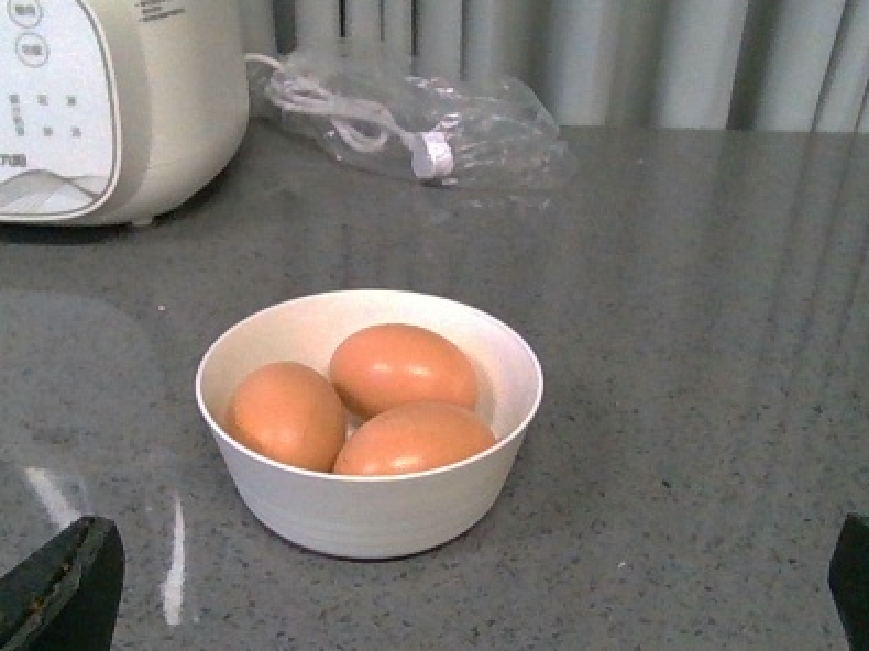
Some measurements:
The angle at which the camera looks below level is 29 deg.
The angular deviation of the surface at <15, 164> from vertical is 1 deg.
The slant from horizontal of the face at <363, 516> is 75 deg.
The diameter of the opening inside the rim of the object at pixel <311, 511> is 11.0 centimetres.
